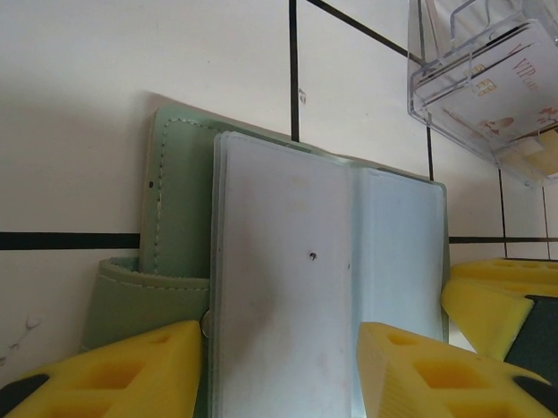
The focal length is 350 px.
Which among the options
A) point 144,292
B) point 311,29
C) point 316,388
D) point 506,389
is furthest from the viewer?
point 311,29

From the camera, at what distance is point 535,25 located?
150 millimetres

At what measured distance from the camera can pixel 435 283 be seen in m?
0.17

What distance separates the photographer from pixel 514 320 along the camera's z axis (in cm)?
14.2

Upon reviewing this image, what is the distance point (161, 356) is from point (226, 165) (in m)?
0.05

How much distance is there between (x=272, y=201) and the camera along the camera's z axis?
0.11 meters

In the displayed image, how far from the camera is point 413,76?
18.8 centimetres

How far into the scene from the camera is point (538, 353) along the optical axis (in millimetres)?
140

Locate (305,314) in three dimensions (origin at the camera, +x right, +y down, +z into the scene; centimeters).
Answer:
(0.9, 3.4, 11.5)

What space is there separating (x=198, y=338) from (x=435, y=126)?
0.17 metres

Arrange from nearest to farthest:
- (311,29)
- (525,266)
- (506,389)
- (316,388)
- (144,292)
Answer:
(506,389) → (144,292) → (316,388) → (311,29) → (525,266)

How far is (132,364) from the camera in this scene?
0.07m

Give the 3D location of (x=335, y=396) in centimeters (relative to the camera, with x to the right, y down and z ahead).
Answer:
(1.9, 6.4, 12.1)

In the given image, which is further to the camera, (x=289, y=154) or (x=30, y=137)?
(x=289, y=154)

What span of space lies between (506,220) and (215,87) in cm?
24.1

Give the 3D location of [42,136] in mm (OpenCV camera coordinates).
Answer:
(-56, -17, 82)

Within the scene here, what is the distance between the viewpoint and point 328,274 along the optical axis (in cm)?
12.4

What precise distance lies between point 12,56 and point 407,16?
188mm

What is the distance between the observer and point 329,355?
121mm

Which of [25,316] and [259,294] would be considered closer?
[25,316]

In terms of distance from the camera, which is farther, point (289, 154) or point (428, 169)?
point (428, 169)

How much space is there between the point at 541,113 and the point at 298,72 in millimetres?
157

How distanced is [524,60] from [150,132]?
0.17 m
